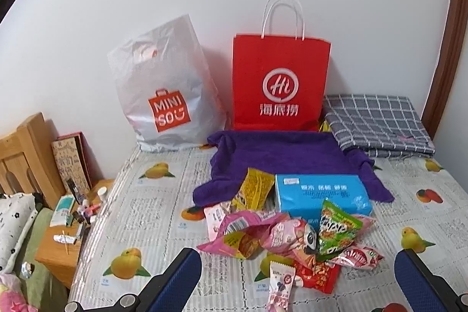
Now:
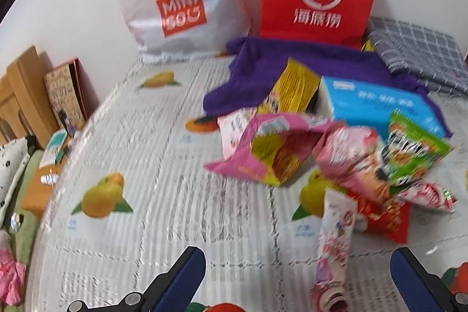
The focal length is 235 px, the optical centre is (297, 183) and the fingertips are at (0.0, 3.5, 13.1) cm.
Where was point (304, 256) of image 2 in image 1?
[262, 303]
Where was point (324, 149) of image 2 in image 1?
[269, 237]
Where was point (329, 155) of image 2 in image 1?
[271, 241]
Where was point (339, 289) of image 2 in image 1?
out of view
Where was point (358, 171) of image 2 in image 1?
[294, 248]
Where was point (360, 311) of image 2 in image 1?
out of view
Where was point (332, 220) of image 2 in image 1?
[275, 281]
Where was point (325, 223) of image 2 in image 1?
[271, 283]
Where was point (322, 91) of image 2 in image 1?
[275, 187]
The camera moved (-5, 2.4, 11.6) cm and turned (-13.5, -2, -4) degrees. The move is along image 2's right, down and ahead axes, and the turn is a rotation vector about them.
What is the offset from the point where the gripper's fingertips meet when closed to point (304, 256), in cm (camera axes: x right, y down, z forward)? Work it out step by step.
In image 1: (262, 303)
Lens distortion: too large to triangulate
Depth ≈ 19.0 cm
Right of the camera ≈ 0.6 cm
Down from the camera ≈ 6.1 cm
Offset = (right, down, depth) - fingertips = (0.6, 6.1, 19.0) - (0.0, 3.5, 13.1) = (0.6, 2.6, 5.9) cm
Between the fingers? no
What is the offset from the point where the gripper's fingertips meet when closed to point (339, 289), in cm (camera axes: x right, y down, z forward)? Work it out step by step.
In image 1: out of view, so can't triangulate
Depth ≈ 15.5 cm
Right of the camera ≈ 3.0 cm
Down from the camera ≈ 7.6 cm
Offset = (right, down, depth) - fingertips = (3.0, 7.6, 15.5) - (0.0, 3.5, 13.1) = (3.0, 4.1, 2.4) cm
Between the fingers? no
